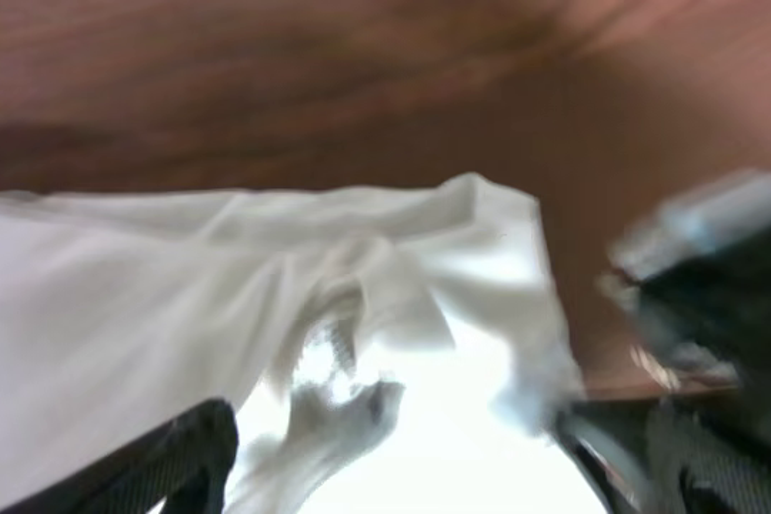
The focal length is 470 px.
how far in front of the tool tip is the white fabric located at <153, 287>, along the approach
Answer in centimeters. Still 8.7 centimeters.
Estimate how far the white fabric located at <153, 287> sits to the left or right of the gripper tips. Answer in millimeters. 115 millimeters to the left to line up with the white fabric located at <153, 287>.
